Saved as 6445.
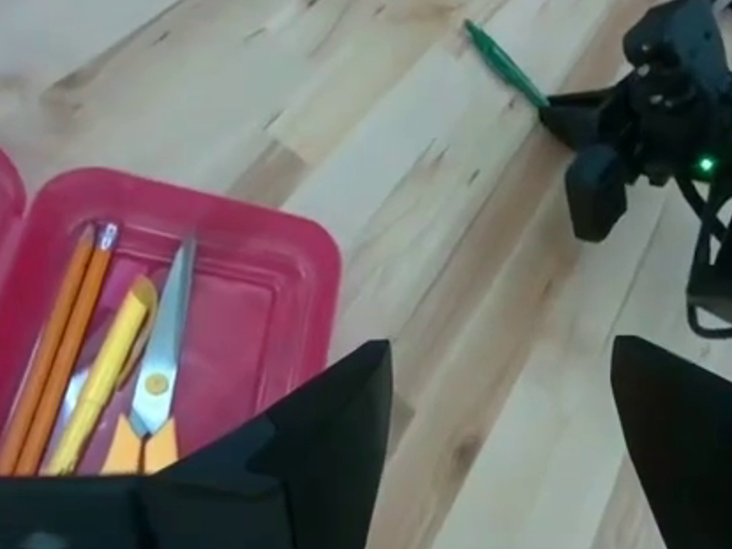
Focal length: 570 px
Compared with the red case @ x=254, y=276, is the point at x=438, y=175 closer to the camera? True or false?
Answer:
false
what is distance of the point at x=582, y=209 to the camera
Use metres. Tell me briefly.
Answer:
The camera is 0.336 meters from the point at x=582, y=209.
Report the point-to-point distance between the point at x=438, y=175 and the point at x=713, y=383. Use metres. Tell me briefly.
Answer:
roughly 0.317 meters
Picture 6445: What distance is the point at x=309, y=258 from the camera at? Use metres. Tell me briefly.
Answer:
It's about 0.320 meters away.
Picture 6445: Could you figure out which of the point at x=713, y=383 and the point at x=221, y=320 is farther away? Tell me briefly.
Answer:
My answer is the point at x=221, y=320.
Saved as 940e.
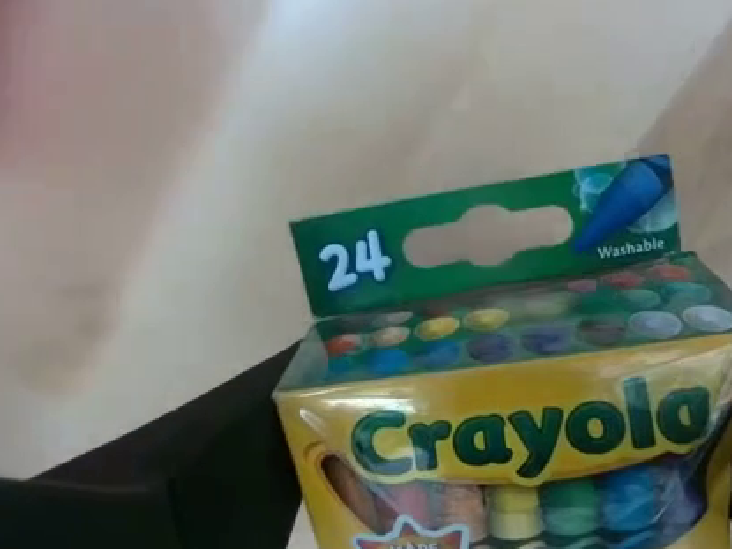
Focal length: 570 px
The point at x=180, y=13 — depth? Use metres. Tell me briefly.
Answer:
0.131 meters, roughly.
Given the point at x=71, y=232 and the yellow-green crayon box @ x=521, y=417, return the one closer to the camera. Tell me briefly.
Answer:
The yellow-green crayon box @ x=521, y=417 is closer to the camera.
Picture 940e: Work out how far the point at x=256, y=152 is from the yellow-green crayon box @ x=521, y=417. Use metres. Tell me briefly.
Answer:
That's roughly 0.091 meters.
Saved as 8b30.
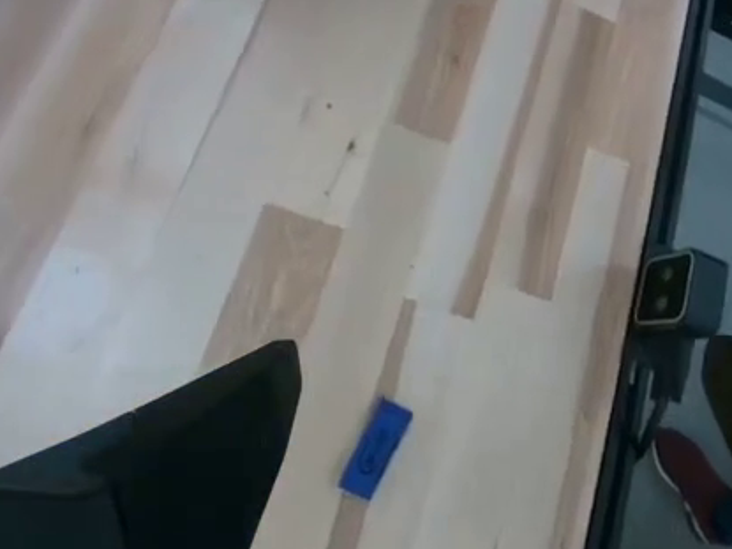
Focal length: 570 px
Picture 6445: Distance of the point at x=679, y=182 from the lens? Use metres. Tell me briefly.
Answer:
Close to 0.338 meters.
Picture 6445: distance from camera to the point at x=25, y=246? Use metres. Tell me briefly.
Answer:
Around 0.280 meters.
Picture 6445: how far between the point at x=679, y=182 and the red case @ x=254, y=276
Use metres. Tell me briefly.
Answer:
Roughly 0.265 meters.
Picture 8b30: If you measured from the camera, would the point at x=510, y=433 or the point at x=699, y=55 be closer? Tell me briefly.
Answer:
I'd say the point at x=510, y=433.
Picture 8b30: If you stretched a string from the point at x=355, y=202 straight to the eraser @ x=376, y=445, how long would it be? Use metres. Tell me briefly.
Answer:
I get 0.135 meters.
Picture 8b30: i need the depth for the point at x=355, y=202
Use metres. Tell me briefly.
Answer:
0.334 meters, roughly.
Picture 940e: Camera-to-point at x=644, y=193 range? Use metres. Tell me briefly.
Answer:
Close to 0.099 meters.
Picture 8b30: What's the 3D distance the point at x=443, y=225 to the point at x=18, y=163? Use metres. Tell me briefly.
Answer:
Best guess: 0.225 meters.
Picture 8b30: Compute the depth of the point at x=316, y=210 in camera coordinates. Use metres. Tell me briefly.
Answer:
The depth is 0.330 meters.
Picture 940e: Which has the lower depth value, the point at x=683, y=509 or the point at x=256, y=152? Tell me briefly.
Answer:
The closer one is the point at x=683, y=509.
